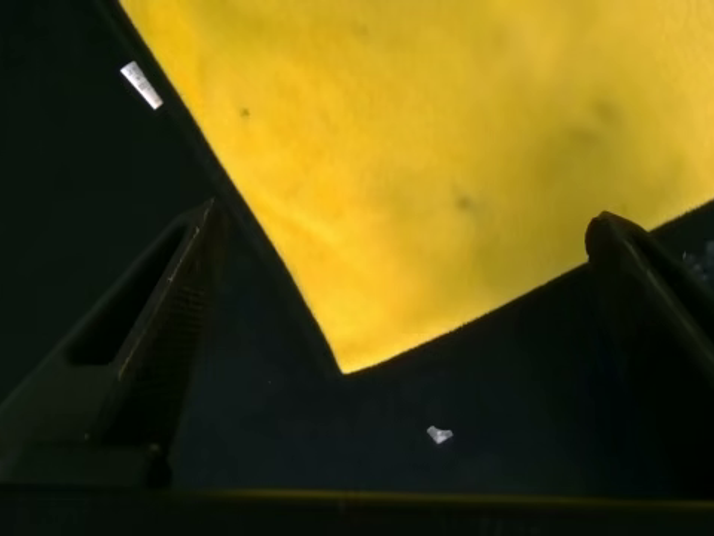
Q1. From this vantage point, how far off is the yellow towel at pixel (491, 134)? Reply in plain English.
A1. I'd estimate 24.9 cm.

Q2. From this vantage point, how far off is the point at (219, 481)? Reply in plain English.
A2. I'd estimate 31.6 cm.

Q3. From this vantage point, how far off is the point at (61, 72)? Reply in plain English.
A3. I'd estimate 25.6 cm.

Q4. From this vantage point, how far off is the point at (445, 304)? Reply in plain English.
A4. I'd estimate 27.3 cm.

